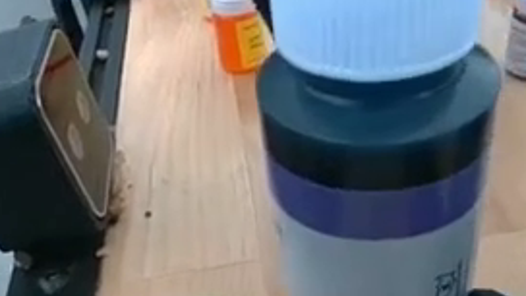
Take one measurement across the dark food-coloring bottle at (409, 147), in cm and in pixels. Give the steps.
Physical span: about 3.2 cm
Edge pixels: (265, 147), (488, 147)
Span in the image = 488 - 265 = 223 px
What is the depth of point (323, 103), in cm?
8.6
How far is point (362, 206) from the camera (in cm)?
8.8
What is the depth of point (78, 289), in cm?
16.7
